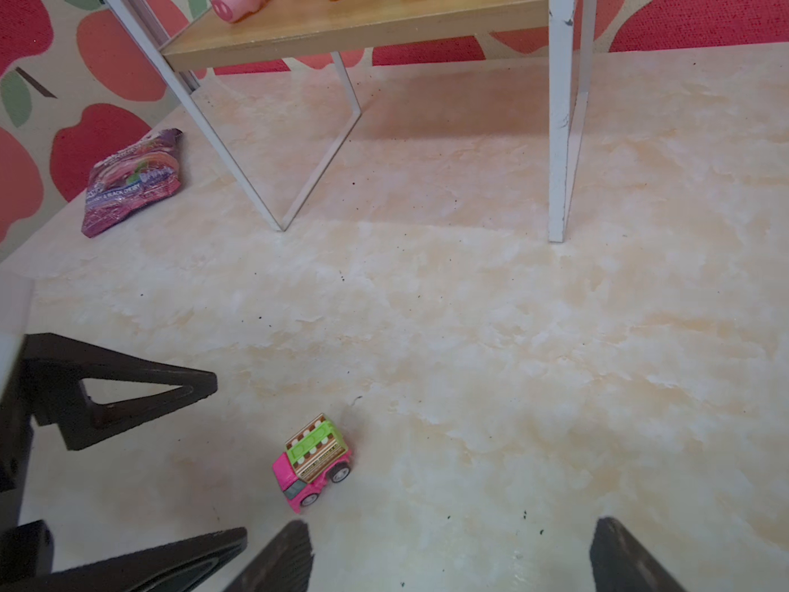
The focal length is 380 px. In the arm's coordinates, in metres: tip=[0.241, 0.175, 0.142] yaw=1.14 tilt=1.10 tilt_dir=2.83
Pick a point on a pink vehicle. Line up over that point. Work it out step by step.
Pink vehicle: at (315, 461)
Where the gripper would land: (505, 576)
Offset right in the image ≈ -0.103 m
Offset up in the image ≈ 0.054 m
Image right, in the arm's axes = (cos(yaw), sin(yaw)) = (cos(1.14), sin(1.14)) = (0.418, 0.909)
Image up, in the arm's axes = (-sin(yaw), cos(yaw)) = (-0.909, 0.418)
Move = offset right × image right + offset up × image up = -0.103 × (0.418, 0.909) + 0.054 × (-0.909, 0.418) = (-0.092, -0.071) m
New position = tip + move = (0.241, 0.175) + (-0.092, -0.071) = (0.149, 0.104) m
Distance to move = √((-0.092)² + (-0.071)²) = 0.116 m
Already lined up (within 0.02 m)? 0.116 ≥ 0.02, so no
